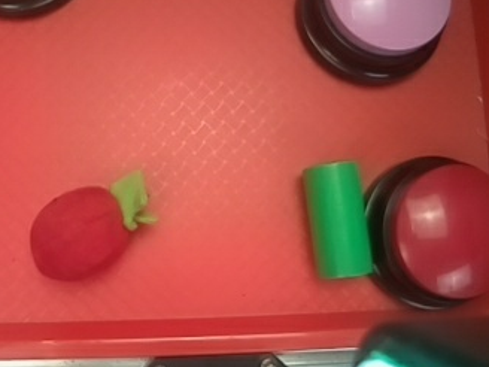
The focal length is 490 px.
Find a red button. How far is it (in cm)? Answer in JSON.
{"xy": [449, 226], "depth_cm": 25.3}
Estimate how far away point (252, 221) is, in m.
0.291
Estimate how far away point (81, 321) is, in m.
0.284
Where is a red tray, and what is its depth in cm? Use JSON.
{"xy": [170, 82], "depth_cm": 29.4}
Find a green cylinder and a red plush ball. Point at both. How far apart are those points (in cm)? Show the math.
Green cylinder: pixel (336, 220), depth ~ 26.4 cm
Red plush ball: pixel (82, 231), depth ~ 25.7 cm
Difference in the image plane ~ 13.5 cm
Depth difference = 26.4 - 25.7 = 0.7 cm
Straight-line distance = sqrt(difference in the image plane**2 + depth difference**2) = sqrt(13.5**2 + 0.7**2) = 13.5 cm
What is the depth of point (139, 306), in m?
0.286
